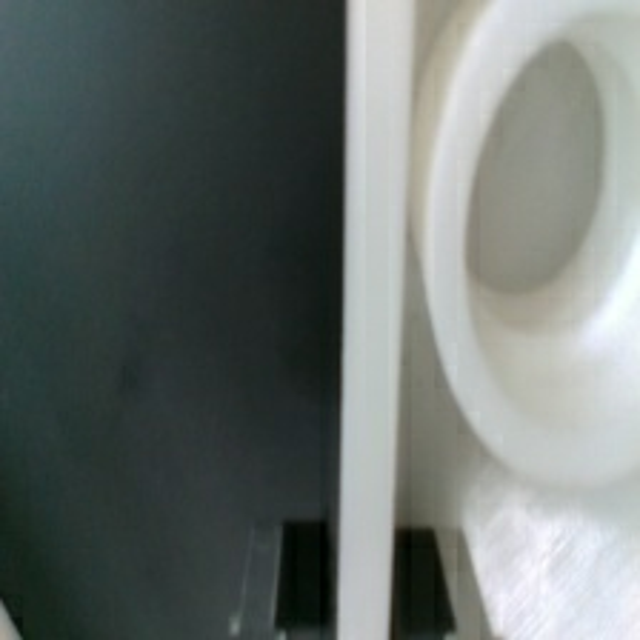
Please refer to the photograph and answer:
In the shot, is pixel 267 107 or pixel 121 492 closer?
pixel 267 107

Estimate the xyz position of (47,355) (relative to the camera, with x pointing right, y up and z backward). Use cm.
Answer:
(-6.4, -0.5, -10.5)

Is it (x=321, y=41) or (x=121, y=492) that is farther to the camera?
(x=121, y=492)

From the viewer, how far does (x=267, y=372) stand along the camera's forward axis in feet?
0.323

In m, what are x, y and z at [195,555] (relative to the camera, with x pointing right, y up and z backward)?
(-0.031, -0.033, -0.110)

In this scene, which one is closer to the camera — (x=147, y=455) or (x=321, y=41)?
(x=321, y=41)

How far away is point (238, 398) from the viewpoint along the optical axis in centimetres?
10.0

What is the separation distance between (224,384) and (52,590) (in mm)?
60

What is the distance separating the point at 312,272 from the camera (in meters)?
0.093

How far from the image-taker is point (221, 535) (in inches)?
4.23

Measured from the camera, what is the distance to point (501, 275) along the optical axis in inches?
4.41

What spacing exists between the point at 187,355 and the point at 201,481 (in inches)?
0.70

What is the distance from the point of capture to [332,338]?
0.313 feet

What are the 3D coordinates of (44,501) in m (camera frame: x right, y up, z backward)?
(-0.070, -0.026, -0.113)

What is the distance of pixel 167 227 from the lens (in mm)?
96

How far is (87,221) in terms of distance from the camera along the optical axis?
0.321ft

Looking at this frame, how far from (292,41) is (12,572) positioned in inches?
4.18

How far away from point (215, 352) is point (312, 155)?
0.033 m

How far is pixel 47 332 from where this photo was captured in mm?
104
